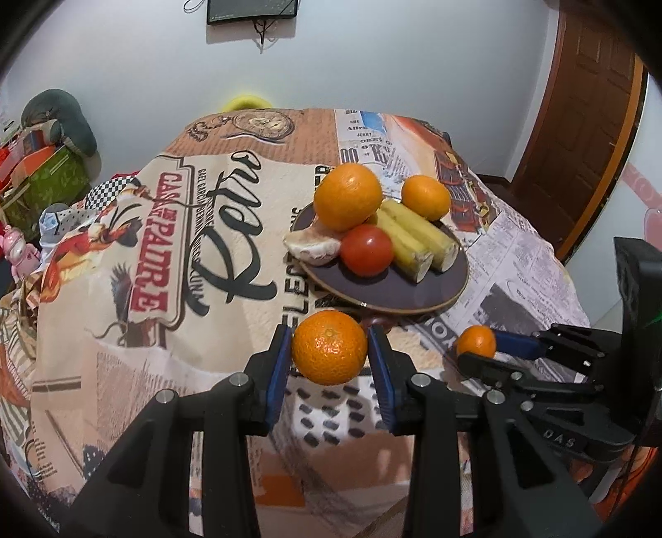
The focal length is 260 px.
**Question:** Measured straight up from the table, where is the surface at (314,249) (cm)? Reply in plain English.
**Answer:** Its height is 2.9 centimeters.

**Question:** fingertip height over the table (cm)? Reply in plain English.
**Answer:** The tips are 6.4 centimeters up.

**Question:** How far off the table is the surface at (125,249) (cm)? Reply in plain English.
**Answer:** It's 2.2 centimeters up.

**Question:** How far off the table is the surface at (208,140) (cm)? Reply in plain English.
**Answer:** It's 2.8 centimeters up.

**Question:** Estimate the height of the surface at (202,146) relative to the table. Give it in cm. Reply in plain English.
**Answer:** It's 2.5 centimeters up.

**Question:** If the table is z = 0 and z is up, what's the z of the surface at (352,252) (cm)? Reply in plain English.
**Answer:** It's 3.3 centimeters up.

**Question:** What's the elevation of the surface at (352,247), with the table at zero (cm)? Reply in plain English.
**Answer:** It's 3.6 centimeters up.

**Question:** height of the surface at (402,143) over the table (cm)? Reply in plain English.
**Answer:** It's 1.8 centimeters up.

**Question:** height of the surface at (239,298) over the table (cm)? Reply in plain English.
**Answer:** It's 0.0 centimeters up.

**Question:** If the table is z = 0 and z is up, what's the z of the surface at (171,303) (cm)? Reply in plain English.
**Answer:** It's 0.0 centimeters up.

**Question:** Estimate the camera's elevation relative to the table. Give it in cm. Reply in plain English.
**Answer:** It's 18.4 centimeters up.

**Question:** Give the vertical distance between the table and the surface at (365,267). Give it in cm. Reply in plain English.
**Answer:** Its height is 2.5 centimeters.

